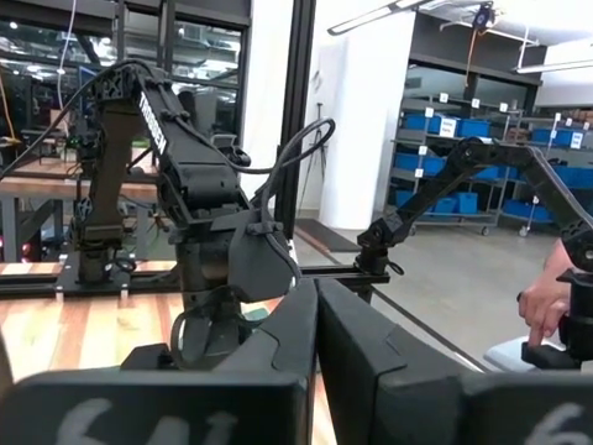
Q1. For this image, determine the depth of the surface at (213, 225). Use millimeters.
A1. roughly 375mm

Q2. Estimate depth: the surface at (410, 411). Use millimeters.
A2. roughly 49mm

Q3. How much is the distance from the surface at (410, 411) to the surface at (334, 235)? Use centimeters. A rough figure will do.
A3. roughly 475cm

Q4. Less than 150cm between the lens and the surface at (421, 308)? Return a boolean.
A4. false

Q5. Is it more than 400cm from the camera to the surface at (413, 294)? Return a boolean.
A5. false

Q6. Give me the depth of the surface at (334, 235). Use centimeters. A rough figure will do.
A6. roughly 478cm

